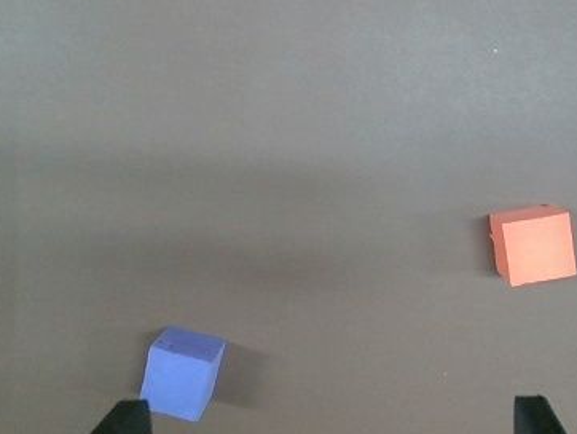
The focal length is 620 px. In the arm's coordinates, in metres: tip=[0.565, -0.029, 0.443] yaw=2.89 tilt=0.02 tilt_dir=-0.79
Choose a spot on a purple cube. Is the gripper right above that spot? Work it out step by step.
Purple cube: pixel (185, 358)
Going straight down, the gripper lands at: (367, 194)
Offset right in the picture ≈ -0.168 m
Offset up in the picture ≈ -0.144 m
Picture right, in the arm's axes = (cos(yaw), sin(yaw)) = (cos(2.89), sin(2.89)) = (-0.969, 0.249)
Picture up, in the arm's axes = (-sin(yaw), cos(yaw)) = (-0.249, -0.969)
Move = offset right × picture right + offset up × picture up = -0.168 × (-0.969, 0.249) + (-0.144) × (-0.249, -0.969) = (0.199, 0.098) m
Target = tip + move = (0.565, -0.029) + (0.199, 0.098) = (0.764, 0.069) m
Distance to move = √(0.199² + 0.098²) = 0.222 m
Lined up (within 0.02 m)? 0.222 ≥ 0.02, so no
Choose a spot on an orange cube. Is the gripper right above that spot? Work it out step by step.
Orange cube: pixel (533, 238)
Going straight down, the gripper lands at: (367, 194)
Offset right in the picture ≈ 0.149 m
Offset up in the picture ≈ -0.034 m
Picture right, in the arm's axes = (cos(yaw), sin(yaw)) = (cos(2.89), sin(2.89)) = (-0.969, 0.249)
Picture up, in the arm's axes = (-sin(yaw), cos(yaw)) = (-0.249, -0.969)
Move = offset right × picture right + offset up × picture up = 0.149 × (-0.969, 0.249) + (-0.034) × (-0.249, -0.969) = (-0.136, 0.070) m
Target = tip + move = (0.565, -0.029) + (-0.136, 0.070) = (0.429, 0.041) m
Distance to move = √((-0.136)² + 0.070²) = 0.153 m
Lined up (within 0.02 m)? 0.153 ≥ 0.02, so no
